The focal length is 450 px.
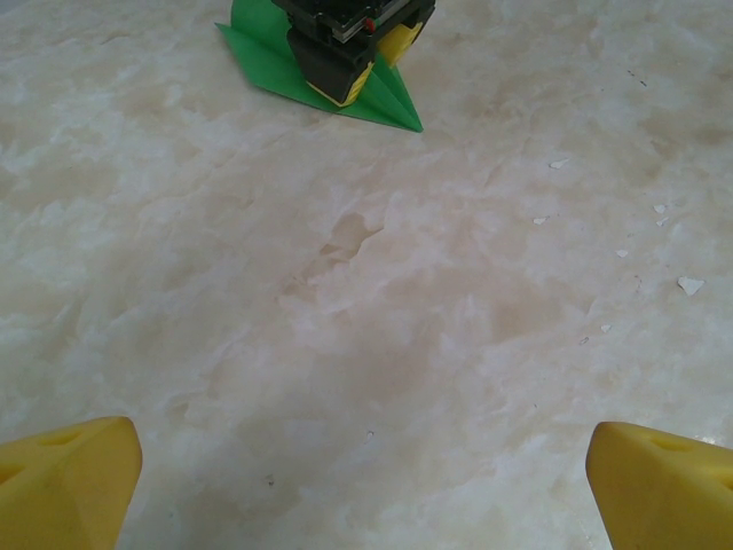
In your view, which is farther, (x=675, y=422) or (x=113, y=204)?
(x=113, y=204)

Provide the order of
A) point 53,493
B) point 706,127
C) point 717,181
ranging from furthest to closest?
point 706,127 > point 717,181 > point 53,493

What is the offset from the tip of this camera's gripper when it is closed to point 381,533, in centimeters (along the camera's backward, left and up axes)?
(-13.1, -1.1, -9.4)

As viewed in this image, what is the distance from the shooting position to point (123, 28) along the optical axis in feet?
1.363

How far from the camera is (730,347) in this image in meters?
0.257

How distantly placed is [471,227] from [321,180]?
0.365ft

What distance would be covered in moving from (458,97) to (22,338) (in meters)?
0.351

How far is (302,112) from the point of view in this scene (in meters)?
0.356

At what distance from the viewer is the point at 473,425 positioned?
0.245m

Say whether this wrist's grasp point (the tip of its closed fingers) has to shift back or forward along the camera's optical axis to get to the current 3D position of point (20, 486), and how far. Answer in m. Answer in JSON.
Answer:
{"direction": "back", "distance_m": 0.029}

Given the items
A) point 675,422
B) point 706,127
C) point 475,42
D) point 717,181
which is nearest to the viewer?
point 675,422

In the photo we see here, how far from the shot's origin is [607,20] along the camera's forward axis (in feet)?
1.275

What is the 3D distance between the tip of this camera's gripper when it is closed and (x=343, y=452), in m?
0.161

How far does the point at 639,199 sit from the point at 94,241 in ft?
1.239

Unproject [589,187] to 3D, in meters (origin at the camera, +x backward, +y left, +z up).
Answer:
(-0.312, -0.160, 0.064)

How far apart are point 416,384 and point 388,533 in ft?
0.253

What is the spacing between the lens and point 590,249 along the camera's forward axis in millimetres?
290

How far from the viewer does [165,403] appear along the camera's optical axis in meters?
0.259

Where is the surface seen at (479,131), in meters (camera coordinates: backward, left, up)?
(-0.339, -0.091, 0.111)

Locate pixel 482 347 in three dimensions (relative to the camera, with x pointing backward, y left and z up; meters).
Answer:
(-0.265, -0.073, -0.040)

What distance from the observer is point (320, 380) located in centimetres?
26.1

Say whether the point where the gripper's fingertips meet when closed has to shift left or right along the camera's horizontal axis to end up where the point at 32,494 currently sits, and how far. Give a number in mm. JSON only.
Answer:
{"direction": "left", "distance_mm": 49}

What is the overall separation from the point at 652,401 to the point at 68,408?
0.332 m

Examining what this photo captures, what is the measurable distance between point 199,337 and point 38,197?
0.179 metres

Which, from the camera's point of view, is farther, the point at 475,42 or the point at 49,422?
the point at 475,42

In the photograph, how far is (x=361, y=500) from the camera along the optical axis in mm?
232
